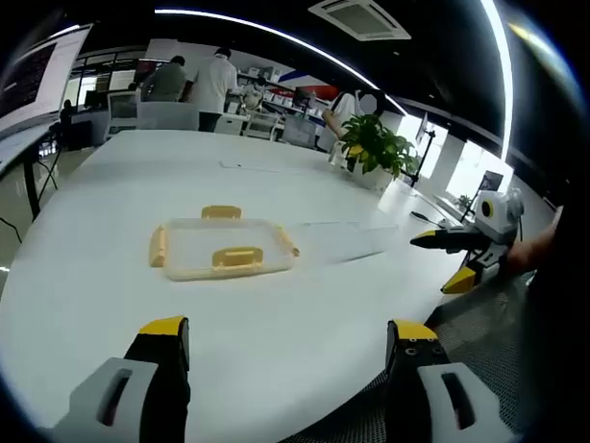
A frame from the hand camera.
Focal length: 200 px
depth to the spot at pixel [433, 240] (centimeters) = 26.4
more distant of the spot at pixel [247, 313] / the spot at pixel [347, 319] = spot at pixel [347, 319]
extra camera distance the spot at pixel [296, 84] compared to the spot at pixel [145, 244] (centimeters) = 476.3
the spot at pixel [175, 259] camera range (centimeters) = 21.0
